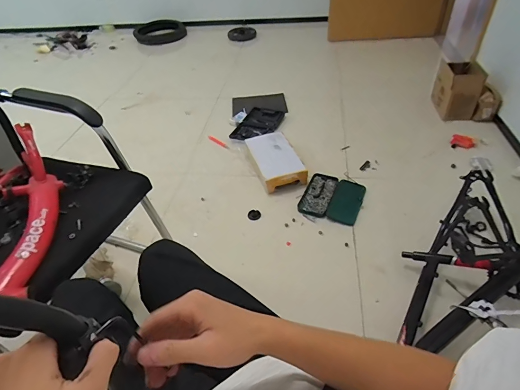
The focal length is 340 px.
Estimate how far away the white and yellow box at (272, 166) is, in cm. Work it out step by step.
Edge pixels: (267, 134), (287, 184)
True size: about 26.0 cm
Apparent size = sqrt((287 - 267)^2 + (184 - 134)^2) = 54 px
Distance = focal length * true size / apparent size = 340 * 26.0 / 54 = 163.7 cm
